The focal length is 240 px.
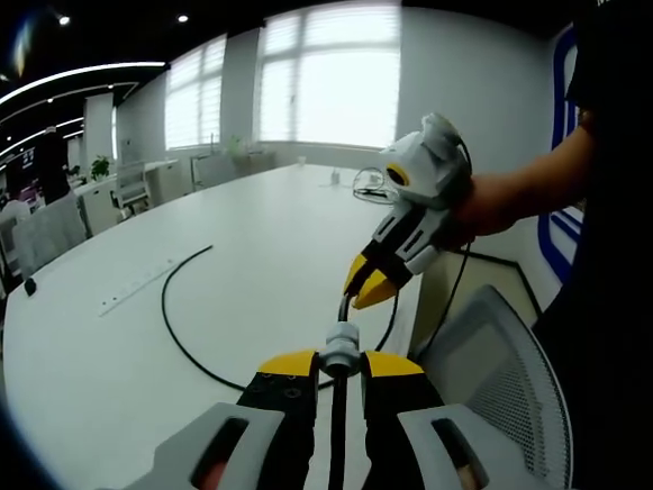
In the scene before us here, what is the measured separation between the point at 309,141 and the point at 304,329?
264.7 centimetres

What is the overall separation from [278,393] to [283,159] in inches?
119.11

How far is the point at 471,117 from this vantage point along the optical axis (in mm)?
1695

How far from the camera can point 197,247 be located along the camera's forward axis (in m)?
0.644

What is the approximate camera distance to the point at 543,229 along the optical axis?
1506 mm

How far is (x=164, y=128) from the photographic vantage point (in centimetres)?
373.7

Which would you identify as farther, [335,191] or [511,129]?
[511,129]

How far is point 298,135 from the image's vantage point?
8.818 feet

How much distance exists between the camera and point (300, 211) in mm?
940

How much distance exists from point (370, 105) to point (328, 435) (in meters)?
2.641

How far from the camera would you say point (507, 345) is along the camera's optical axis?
0.191 metres

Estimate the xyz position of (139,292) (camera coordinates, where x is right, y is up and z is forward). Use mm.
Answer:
(-448, -113, 431)

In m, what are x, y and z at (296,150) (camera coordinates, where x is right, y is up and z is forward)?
(-0.376, 1.148, 2.707)

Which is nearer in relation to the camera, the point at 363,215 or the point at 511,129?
the point at 363,215

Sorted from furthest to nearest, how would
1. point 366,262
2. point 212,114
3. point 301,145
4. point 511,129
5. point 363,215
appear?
point 212,114 > point 301,145 > point 511,129 > point 363,215 > point 366,262

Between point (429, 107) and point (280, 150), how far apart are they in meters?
1.842

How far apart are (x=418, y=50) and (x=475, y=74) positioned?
0.611 metres

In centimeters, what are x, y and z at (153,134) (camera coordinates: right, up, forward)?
(-402.5, 252.6, 395.8)

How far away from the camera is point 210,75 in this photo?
2819mm

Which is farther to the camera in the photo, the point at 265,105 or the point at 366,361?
the point at 265,105

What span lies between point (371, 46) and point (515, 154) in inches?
72.87

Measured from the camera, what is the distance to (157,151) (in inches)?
160.36

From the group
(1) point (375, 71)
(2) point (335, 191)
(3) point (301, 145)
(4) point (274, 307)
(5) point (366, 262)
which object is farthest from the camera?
(3) point (301, 145)
